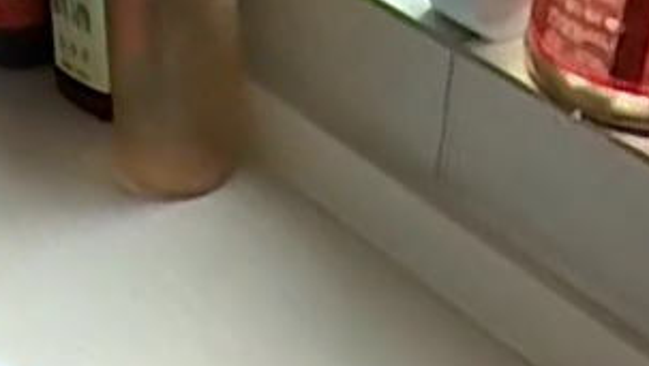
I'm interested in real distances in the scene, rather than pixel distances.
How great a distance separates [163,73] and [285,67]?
0.227 ft

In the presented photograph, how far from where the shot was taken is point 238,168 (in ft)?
2.616

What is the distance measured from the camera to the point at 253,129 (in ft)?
2.540

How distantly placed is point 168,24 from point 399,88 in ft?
0.427

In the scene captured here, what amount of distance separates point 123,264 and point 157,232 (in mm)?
29

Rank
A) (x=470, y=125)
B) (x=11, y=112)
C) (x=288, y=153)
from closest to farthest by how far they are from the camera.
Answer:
(x=470, y=125) < (x=288, y=153) < (x=11, y=112)

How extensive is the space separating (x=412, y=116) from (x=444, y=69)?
0.033 metres

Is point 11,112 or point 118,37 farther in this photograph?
point 11,112

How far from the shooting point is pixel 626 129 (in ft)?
2.020

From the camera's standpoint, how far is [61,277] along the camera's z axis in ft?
2.389

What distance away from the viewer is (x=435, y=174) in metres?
0.698

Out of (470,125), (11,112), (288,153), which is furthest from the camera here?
(11,112)

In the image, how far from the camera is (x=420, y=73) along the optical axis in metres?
0.693

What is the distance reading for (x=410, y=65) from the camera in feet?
2.289

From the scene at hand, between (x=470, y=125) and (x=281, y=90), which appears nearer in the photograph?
(x=470, y=125)

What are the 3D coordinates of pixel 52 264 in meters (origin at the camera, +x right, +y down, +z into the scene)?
(-0.151, 0.045, 0.741)

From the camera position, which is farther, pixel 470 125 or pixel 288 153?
pixel 288 153

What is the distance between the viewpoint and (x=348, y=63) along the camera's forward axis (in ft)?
2.398

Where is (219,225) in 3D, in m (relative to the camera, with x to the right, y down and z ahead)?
(-0.059, 0.024, 0.748)

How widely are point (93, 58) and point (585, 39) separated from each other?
336mm

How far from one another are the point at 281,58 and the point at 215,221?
0.329 ft

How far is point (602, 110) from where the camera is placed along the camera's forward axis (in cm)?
62.0

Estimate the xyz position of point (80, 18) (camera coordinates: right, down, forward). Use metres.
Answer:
(-0.150, -0.102, 0.823)
